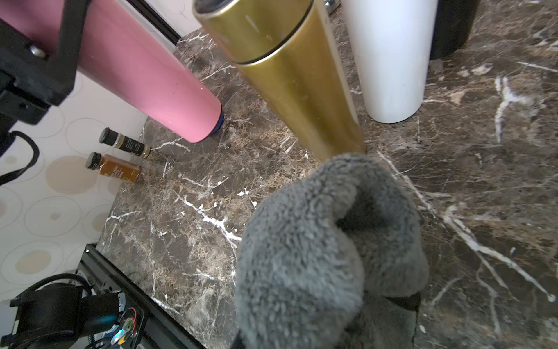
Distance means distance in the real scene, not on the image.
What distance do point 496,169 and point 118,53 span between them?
355 mm

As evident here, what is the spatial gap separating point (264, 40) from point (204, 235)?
333 millimetres

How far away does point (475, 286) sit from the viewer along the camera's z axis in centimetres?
17.1

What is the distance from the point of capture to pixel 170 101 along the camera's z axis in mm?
210

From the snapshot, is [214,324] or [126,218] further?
[126,218]

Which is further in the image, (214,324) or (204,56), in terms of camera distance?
(204,56)

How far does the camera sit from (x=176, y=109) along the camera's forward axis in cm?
21.7

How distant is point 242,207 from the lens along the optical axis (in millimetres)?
330

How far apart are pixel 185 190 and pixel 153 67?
283mm

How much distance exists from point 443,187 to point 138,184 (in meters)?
0.657

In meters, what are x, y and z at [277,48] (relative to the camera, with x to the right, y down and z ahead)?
(0.000, -0.061, 0.103)

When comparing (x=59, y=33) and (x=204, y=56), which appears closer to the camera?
(x=59, y=33)

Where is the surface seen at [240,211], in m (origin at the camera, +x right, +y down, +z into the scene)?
(-0.063, 0.060, 0.329)

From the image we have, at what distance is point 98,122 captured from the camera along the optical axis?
0.596 metres

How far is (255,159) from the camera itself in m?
0.347

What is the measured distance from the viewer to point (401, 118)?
236 millimetres

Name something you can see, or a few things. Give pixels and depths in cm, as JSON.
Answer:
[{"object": "amber bottle", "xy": [118, 171], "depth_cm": 51.5}, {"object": "dark bottle", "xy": [128, 144], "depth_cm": 52.3}]

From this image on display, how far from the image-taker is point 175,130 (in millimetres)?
237
